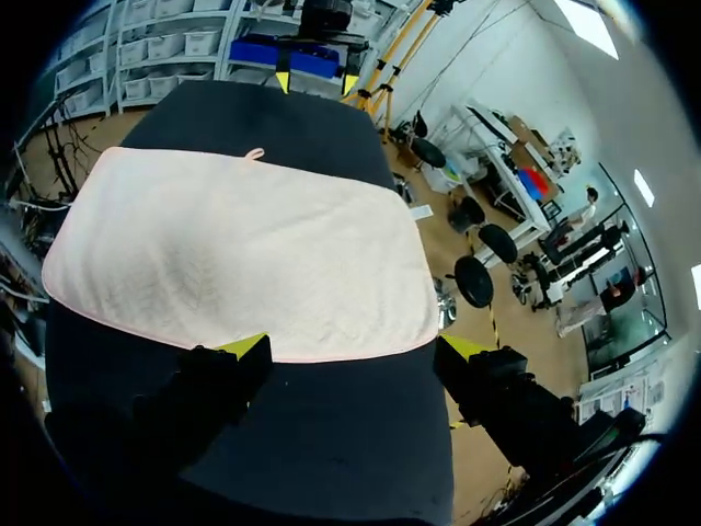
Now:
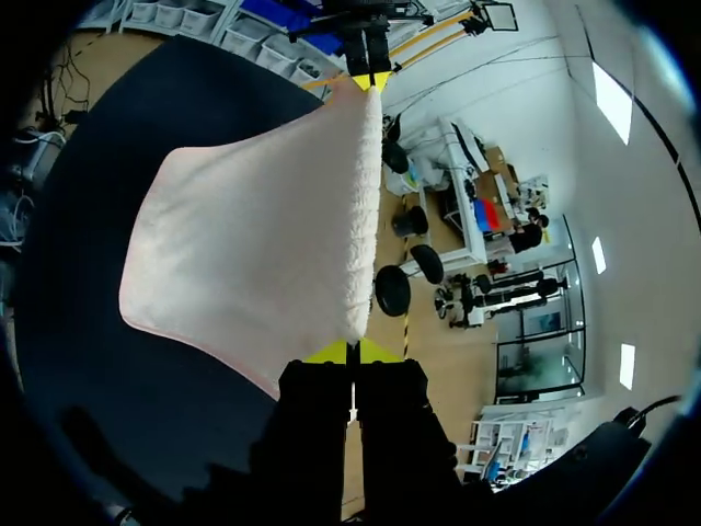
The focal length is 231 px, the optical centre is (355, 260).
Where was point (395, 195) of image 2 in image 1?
[442, 194]
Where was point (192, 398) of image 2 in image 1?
[278, 425]
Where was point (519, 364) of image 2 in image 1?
[604, 333]
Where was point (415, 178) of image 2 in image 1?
[455, 170]
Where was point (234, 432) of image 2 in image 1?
[343, 461]
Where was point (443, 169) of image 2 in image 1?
[476, 156]
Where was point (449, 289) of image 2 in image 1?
[522, 273]
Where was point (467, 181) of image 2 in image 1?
[503, 155]
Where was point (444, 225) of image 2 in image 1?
[497, 211]
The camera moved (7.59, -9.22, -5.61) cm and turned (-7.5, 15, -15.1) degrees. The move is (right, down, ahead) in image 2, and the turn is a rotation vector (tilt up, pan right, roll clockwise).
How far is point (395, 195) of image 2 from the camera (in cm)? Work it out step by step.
Same point in image 1: (442, 194)
Lens distortion: too large to triangulate
Estimated depth ≈ 210.7 cm
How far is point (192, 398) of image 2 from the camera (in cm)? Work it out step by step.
Same point in image 1: (278, 425)
Lens distortion: too large to triangulate
Estimated depth ≈ 25.5 cm
